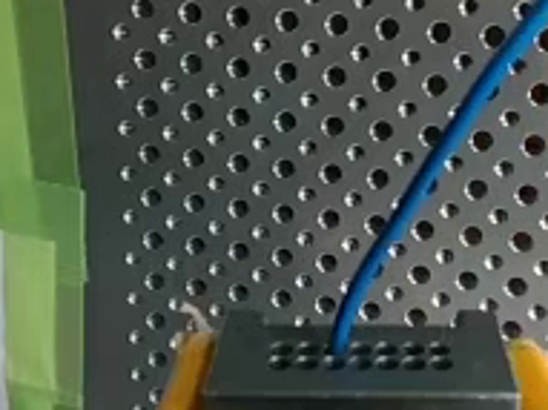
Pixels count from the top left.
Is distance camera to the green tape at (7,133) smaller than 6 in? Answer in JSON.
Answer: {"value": false}
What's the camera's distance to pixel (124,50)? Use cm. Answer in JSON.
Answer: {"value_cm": 36.6}
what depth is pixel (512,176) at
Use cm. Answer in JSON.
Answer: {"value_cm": 33.5}
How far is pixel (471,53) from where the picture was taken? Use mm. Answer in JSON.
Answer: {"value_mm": 325}
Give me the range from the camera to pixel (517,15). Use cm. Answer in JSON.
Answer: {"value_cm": 31.7}
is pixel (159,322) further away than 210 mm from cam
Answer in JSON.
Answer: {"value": true}
